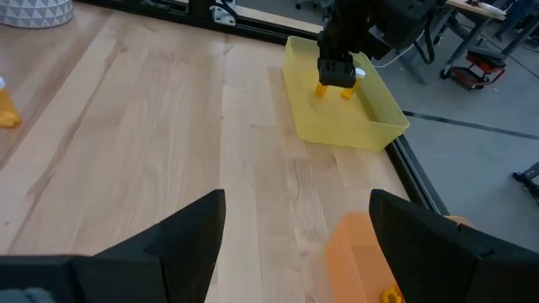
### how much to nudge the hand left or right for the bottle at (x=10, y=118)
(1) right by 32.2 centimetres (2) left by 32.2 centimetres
2

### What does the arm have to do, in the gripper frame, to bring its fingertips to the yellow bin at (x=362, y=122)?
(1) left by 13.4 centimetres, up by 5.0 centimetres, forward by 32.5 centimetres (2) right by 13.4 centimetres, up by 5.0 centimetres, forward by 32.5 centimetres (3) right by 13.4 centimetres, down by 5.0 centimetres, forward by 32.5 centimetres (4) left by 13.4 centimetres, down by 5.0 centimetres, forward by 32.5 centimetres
3

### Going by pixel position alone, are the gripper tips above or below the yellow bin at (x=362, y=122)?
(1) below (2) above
1

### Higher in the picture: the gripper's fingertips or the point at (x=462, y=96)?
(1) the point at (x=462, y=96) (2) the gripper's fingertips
1

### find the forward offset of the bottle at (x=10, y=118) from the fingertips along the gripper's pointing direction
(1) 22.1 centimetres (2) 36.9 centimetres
1

